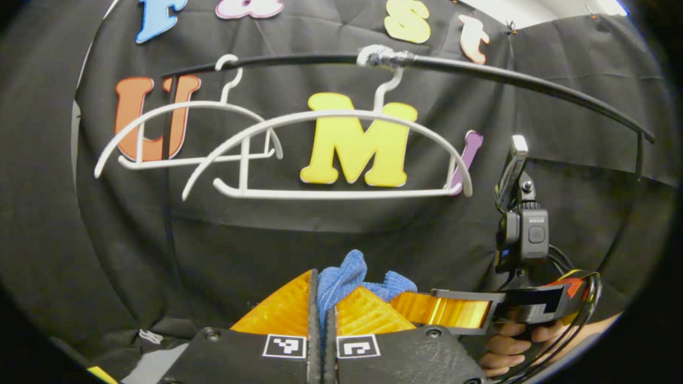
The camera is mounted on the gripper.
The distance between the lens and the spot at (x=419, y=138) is 28.1 in.
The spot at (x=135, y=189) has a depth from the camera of 21.2 in.
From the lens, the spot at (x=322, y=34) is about 22.4 in away.
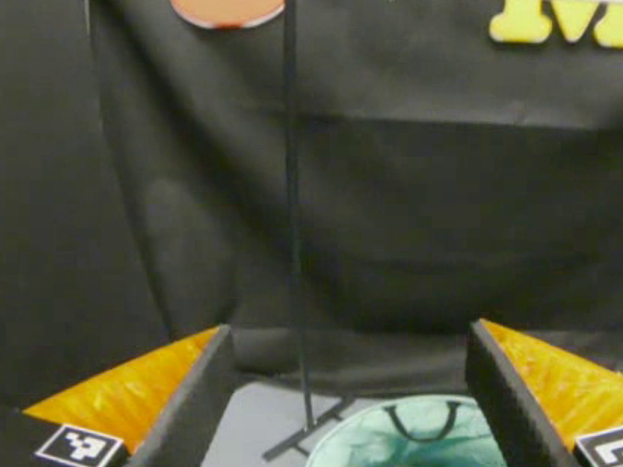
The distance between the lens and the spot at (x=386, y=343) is 44.3 in.
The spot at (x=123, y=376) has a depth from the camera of 5.3 in.
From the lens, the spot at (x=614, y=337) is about 41.2 in away.
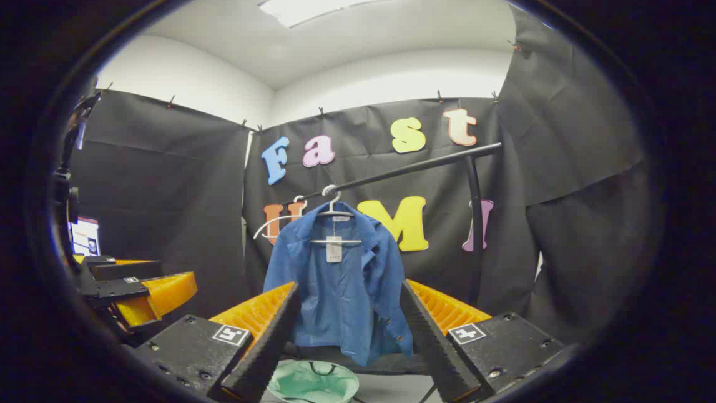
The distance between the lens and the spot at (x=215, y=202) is 39.3 in.
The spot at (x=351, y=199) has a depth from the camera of 42.4 in.
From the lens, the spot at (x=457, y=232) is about 36.0 in away.
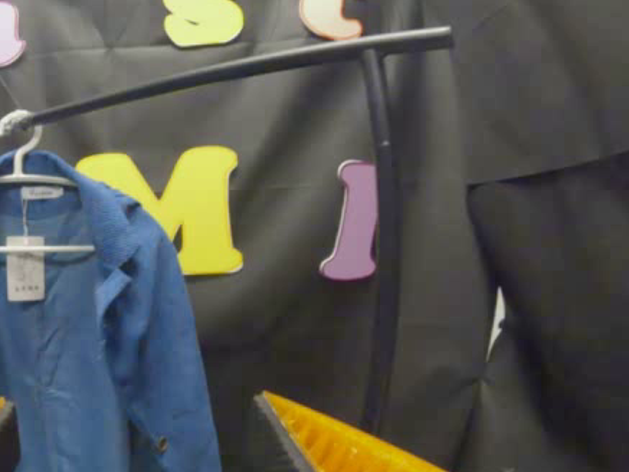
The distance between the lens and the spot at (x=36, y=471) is 20.7 in.
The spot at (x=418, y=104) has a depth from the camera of 44.3 in.
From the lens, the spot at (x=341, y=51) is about 13.0 in away.
